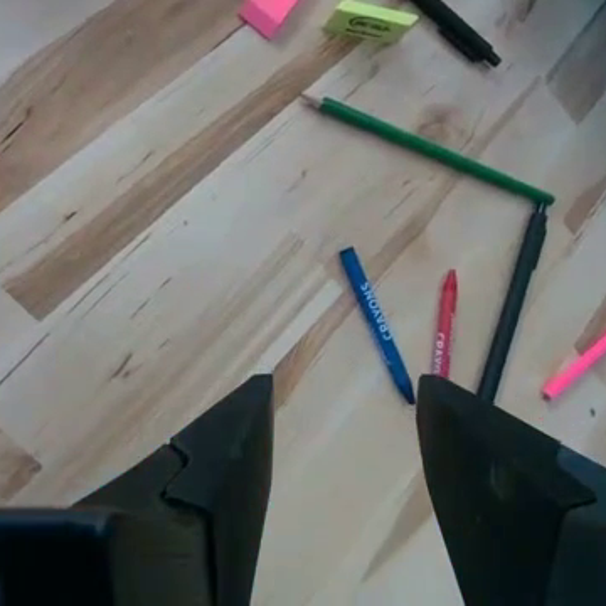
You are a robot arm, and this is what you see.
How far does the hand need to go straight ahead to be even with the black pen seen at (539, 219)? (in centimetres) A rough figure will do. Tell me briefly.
24 centimeters.
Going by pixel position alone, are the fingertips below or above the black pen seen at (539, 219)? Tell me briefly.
In the photo, the fingertips are below the black pen seen at (539, 219).
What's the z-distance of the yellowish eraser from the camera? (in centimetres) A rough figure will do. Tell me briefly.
Roughly 30 centimeters from the viewpoint.
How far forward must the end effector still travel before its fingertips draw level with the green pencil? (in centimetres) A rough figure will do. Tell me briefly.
21 centimeters from the fingertips.
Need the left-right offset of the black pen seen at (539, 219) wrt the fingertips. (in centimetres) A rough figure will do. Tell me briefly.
Best guess: 13 centimeters to the right.
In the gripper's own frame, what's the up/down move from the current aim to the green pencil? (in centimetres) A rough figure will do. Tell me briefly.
Approximately 6 centimeters up.
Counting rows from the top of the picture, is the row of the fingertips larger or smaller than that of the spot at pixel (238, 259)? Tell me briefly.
The row number is larger for the fingertips.
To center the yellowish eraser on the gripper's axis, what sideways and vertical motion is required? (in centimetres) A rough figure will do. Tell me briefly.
Correction is 3 centimeters to the right and 10 centimeters up.
